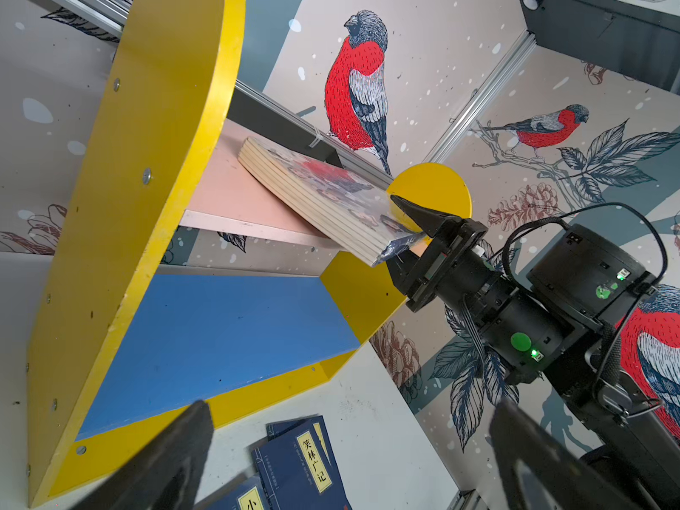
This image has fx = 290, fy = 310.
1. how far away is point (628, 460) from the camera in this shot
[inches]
10.6 in
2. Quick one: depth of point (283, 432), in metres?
0.563 m
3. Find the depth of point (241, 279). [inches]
22.7 in
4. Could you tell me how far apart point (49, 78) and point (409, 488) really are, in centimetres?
95.1 cm
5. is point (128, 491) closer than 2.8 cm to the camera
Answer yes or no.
no
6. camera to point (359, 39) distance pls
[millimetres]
585 mm
